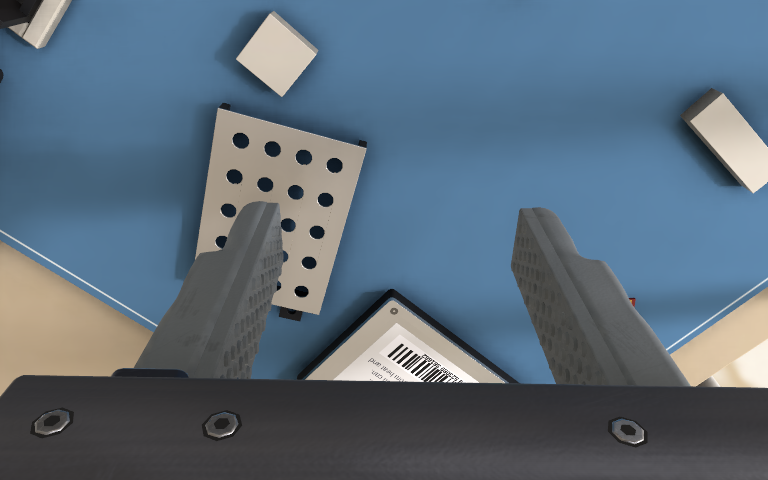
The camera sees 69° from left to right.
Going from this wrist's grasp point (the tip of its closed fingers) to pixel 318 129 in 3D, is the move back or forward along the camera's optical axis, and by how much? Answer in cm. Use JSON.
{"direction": "forward", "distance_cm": 5.2}

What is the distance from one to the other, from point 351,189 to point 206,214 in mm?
59

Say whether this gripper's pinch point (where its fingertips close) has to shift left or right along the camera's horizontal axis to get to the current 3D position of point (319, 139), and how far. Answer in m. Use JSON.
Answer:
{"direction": "left", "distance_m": 0.028}

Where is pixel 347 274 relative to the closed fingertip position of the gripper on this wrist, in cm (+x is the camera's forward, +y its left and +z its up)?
(8.4, 2.0, -1.7)

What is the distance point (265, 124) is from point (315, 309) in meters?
0.08

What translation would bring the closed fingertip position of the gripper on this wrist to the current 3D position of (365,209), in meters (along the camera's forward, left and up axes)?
(0.069, 0.012, 0.011)

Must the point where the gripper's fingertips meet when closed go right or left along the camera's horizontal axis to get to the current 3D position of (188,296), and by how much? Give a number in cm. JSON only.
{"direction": "left", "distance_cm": 4.5}

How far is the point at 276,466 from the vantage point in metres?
0.06

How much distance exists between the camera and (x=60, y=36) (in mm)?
199

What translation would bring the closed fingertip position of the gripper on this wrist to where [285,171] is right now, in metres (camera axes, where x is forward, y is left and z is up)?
(0.052, 0.042, 0.025)

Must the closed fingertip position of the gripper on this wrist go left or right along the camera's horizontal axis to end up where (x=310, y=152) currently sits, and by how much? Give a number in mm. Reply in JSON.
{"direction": "left", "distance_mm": 32}

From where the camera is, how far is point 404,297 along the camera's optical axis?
253 millimetres

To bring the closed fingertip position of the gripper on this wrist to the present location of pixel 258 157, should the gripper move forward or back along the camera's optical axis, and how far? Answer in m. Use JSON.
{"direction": "forward", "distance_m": 0.049}

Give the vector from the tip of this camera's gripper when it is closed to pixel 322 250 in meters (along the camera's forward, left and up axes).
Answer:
(0.069, 0.030, -0.006)

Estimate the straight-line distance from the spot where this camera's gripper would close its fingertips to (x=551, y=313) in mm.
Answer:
52

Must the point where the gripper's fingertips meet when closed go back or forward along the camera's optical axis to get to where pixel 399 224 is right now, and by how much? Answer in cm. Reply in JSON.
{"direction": "forward", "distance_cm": 7.2}

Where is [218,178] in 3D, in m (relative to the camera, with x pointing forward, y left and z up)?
(0.217, 0.064, 0.024)

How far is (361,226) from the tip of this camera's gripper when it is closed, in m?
0.07

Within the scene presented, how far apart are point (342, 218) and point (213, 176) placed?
52mm

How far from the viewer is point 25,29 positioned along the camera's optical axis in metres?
0.19
